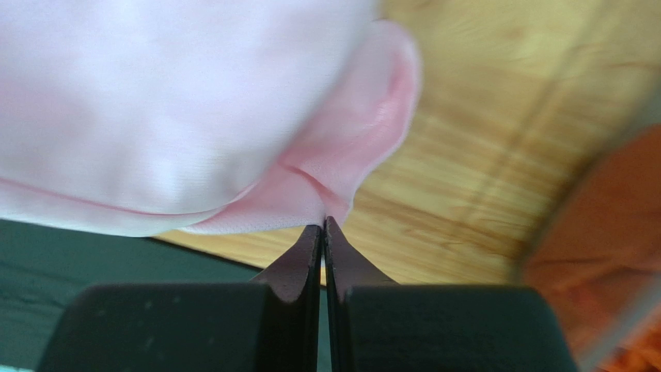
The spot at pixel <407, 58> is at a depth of 15.7 centimeters.
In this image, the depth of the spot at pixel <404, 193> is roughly 18.9 centimeters.
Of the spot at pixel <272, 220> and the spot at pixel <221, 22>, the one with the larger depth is the spot at pixel <272, 220>.
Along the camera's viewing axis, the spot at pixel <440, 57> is 16.1 centimeters out.
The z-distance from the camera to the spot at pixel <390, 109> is 16.7 centimeters.
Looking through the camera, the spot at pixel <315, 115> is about 16.6 centimeters away.
